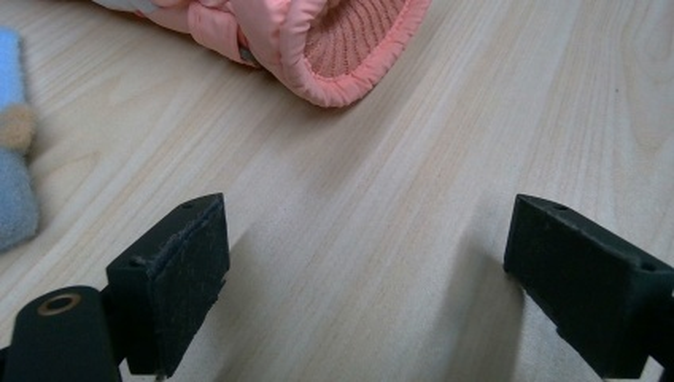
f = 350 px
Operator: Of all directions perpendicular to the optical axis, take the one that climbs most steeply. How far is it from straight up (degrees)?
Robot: About 63°.
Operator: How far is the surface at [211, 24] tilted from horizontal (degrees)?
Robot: About 73°.
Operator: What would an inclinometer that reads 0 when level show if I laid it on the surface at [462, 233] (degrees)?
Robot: About 0°.
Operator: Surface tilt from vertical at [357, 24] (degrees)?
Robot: About 37°.
